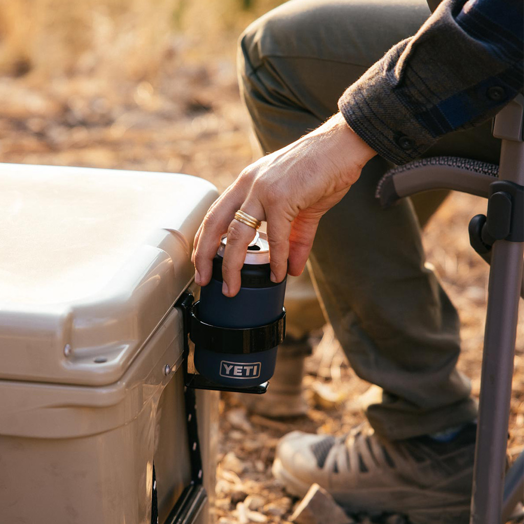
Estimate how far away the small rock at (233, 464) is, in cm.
164.6
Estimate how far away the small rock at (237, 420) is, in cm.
174.6
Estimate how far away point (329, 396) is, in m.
1.847
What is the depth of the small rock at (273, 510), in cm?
153.4
